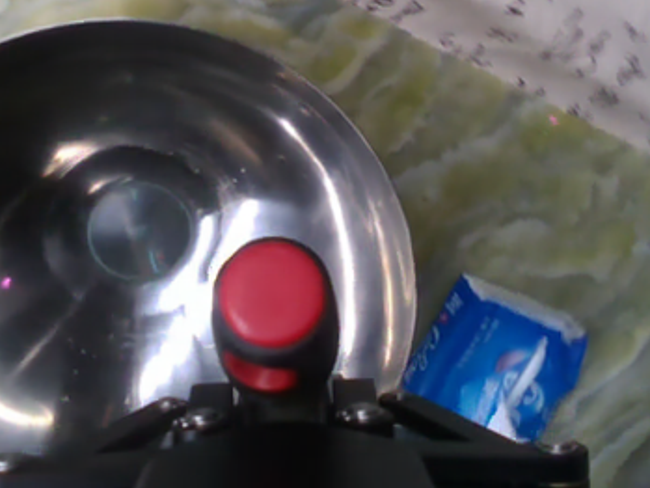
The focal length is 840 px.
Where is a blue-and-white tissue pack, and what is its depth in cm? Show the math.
Pixel: (498, 358)
Edge pixels: (432, 327), (568, 391)
Size in the image = √((568 − 432)² + (391 − 327)²) = 150 px
Real size ≈ 10.1 cm
Depth = focal length × real size ÷ size in the image = 840 × 10.1 ÷ 150 = 56.6 cm
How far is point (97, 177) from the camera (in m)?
0.501
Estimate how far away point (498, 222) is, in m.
0.568
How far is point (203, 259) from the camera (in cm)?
52.4
